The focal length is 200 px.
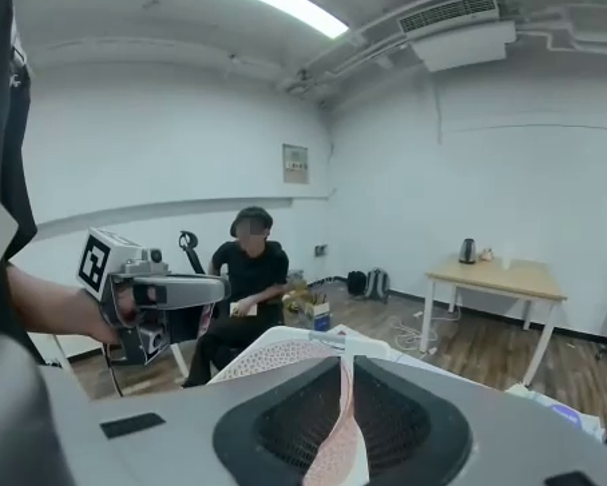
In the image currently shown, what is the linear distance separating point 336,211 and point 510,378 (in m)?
3.062

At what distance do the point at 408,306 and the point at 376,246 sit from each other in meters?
0.961

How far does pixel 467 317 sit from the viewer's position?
1.722 m

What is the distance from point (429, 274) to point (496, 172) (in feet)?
4.569

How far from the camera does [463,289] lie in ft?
5.987

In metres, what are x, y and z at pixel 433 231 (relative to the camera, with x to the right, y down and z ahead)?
(1.524, -0.158, 2.073)

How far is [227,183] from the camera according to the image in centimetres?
243.4

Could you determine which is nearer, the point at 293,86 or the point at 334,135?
the point at 293,86

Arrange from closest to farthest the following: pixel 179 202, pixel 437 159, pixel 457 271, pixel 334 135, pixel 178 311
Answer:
pixel 178 311, pixel 457 271, pixel 437 159, pixel 179 202, pixel 334 135

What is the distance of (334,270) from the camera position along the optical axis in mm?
3472

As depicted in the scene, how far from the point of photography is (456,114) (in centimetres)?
165.0

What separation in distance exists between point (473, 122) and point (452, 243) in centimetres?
139.9

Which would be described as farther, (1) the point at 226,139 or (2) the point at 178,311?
(1) the point at 226,139

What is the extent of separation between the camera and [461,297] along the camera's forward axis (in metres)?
1.838

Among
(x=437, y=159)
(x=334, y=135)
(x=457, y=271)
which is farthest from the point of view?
(x=334, y=135)

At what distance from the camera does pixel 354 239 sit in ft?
9.996

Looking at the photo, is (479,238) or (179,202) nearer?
(479,238)

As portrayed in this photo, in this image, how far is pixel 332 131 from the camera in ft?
10.318

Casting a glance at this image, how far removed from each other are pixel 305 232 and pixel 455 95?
2.721 metres

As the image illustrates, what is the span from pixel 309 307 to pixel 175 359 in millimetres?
1422

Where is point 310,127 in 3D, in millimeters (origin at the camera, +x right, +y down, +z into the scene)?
(61, -1809, 2990)

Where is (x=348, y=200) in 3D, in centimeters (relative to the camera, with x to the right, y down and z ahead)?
(67.9, -66.2, 306.2)

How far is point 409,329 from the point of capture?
5.851 feet
